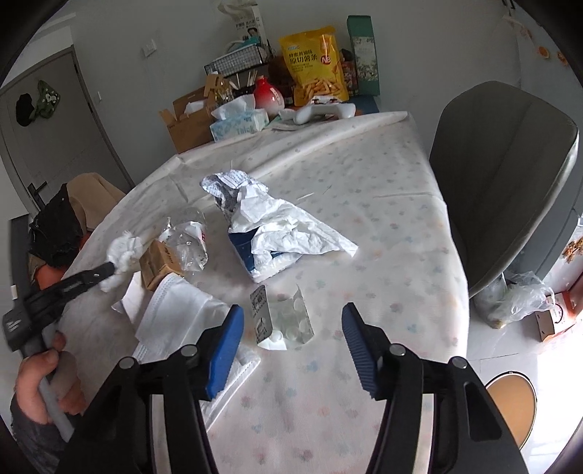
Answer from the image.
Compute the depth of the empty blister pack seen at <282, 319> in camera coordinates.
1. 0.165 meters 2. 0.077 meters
1
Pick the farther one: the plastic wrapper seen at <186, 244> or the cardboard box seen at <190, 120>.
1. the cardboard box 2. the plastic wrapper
1
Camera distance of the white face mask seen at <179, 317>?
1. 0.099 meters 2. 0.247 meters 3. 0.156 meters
3
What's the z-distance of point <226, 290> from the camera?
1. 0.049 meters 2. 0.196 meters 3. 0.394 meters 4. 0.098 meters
2
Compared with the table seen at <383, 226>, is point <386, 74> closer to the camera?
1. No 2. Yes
1
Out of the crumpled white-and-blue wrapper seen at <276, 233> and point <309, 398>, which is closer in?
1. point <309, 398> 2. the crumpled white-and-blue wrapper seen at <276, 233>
1
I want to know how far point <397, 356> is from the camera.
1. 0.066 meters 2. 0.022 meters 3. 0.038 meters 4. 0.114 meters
1
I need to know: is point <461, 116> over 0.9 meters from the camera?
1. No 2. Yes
1
